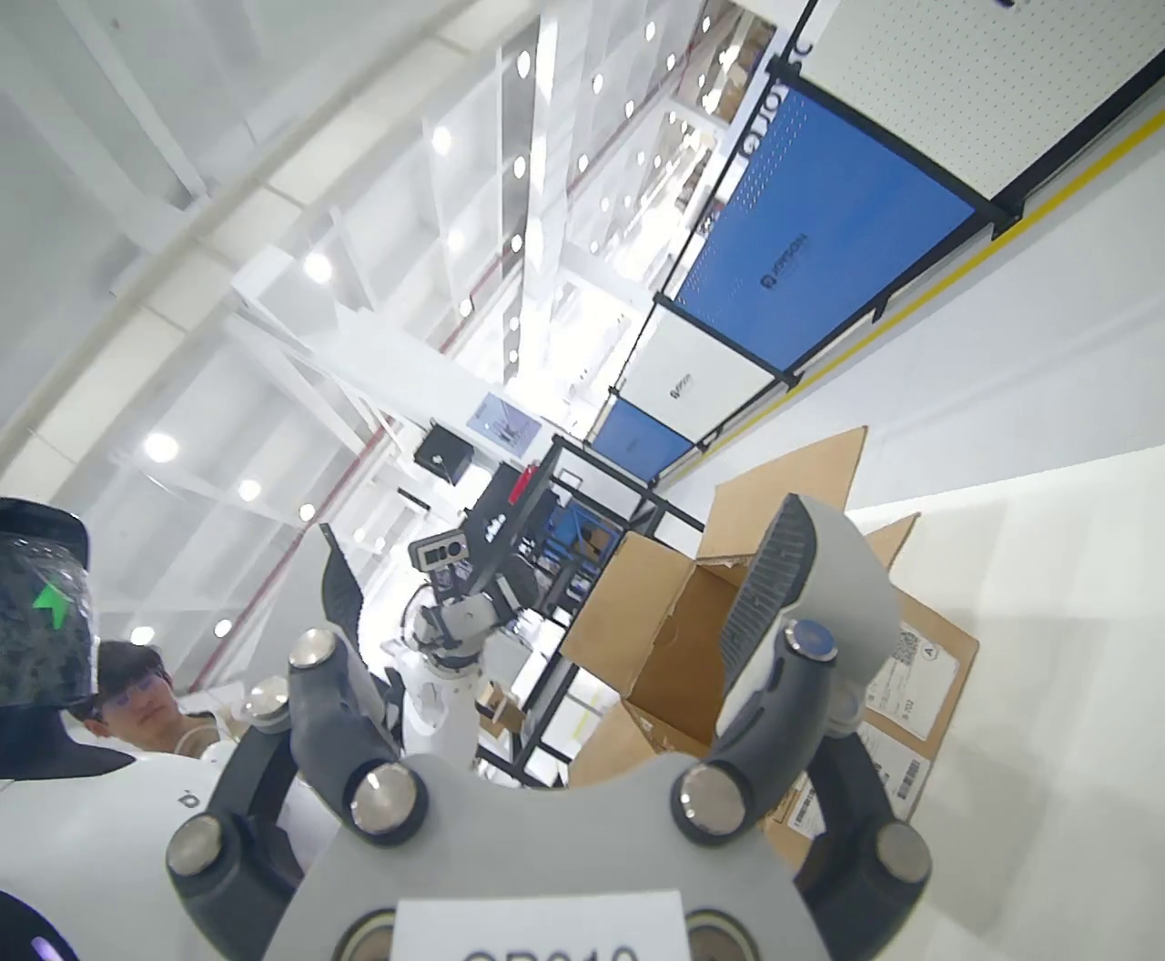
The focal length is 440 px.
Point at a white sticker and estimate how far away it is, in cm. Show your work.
Pixel: (644, 925)
Edges: (394, 925), (685, 925)
Apparent size = 685 − 394 = 291 px
Physical size ≈ 3.3 cm
Distance from the camera = focal length × physical size ÷ apparent size = 440 × 3.3 ÷ 291 = 5.0 cm
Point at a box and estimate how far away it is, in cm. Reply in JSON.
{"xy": [644, 632], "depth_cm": 64.8}
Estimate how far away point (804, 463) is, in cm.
45.5
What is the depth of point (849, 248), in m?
2.141
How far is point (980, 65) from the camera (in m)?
1.288
